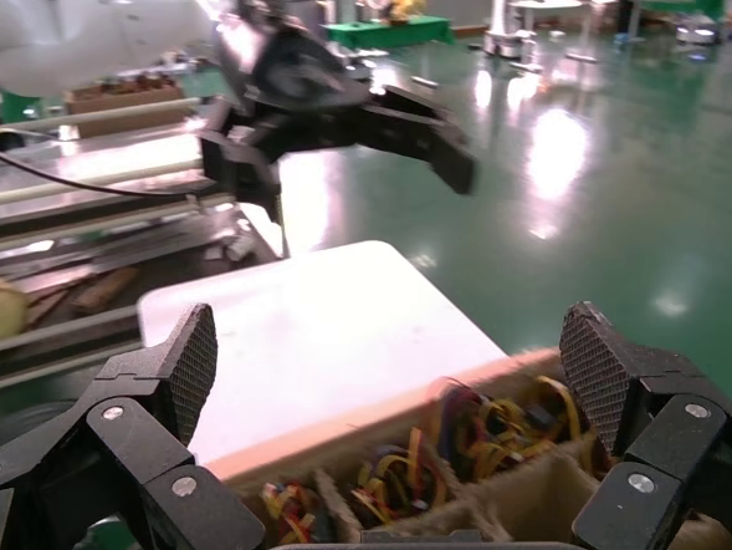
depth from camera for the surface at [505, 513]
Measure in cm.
44.4

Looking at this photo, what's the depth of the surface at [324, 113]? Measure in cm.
31.8

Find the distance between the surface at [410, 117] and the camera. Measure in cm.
31.5

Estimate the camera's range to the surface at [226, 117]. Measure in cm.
30.7

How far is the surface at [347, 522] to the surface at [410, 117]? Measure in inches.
11.3

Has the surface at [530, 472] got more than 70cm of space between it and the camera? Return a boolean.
False

